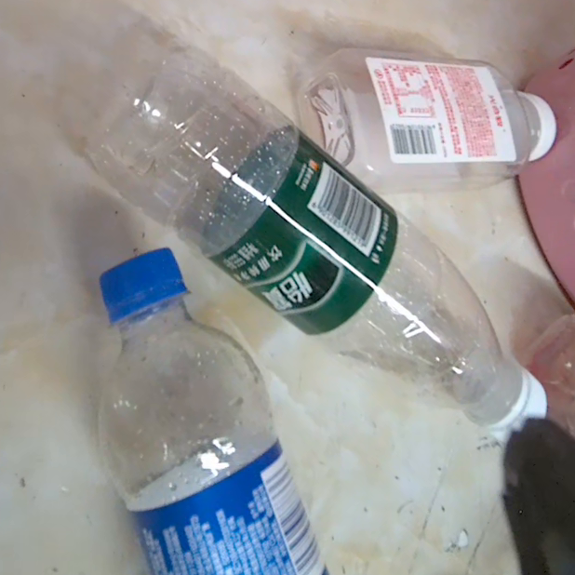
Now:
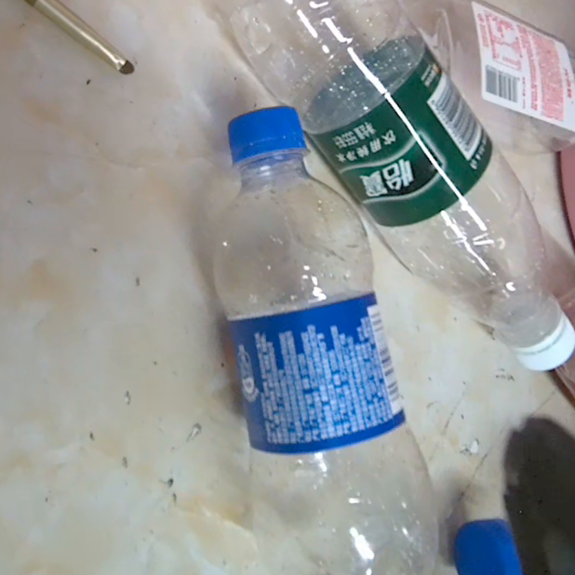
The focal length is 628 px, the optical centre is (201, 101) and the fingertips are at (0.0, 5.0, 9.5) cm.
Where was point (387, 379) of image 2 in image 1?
[295, 550]
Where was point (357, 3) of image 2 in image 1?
[215, 112]
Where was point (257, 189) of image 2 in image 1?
[138, 350]
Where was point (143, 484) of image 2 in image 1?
out of view
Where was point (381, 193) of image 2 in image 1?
[287, 306]
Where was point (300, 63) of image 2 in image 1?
[172, 188]
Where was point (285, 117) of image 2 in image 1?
[153, 264]
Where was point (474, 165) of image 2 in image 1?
[376, 258]
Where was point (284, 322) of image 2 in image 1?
[169, 514]
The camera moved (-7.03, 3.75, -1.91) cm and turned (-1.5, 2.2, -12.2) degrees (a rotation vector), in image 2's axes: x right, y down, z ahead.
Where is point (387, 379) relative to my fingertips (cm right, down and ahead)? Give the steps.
Same point in image 1: (295, 550)
Lens distortion: small
Corrected for the turn = (295, 550) rotated by (1.5, -2.2, 12.2) degrees = (176, 532)
Parallax in x = 176 - 387 = -211 px
Pixels from centre = 176 - 201 = -25 px
Depth = (focal length * move right - pixels from centre * move ahead) / parallax = (628 * (-7.03) - (-25) * (-1.91)) / (-211) = (-4414.84 - 47.75) / (-211) = -4462.59 / (-211) = 21.1 cm
Right of the camera ~ 6.2 cm
Down from the camera ~ 8.7 cm
Offset = (right, down, depth) - fingertips = (6.2, 8.7, 21.1) - (0.0, 5.0, 9.5) = (6.2, 3.7, 11.6) cm
Between the fingers? no
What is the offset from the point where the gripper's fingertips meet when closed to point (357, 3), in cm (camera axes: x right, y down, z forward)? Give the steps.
Same point in image 1: (215, 112)
Lens distortion: small
Corrected for the turn = (215, 112) rotated by (1.5, -2.2, 12.2) degrees = (190, 96)
Parallax in x = 190 - 357 = -167 px
Pixels from centre = 190 - 201 = -11 px
Depth = (focal length * move right - pixels from centre * move ahead) / parallax = (628 * (-7.03) - (-11) * (-1.91)) / (-167) = (-4414.84 - 21.01) / (-167) = -4435.85 / (-167) = 26.6 cm
Right of the camera ~ 6.6 cm
Down from the camera ~ -3.9 cm
Offset = (right, down, depth) - fingertips = (6.6, -3.9, 26.6) - (0.0, 5.0, 9.5) = (6.6, -8.9, 17.1) cm
Between the fingers? no
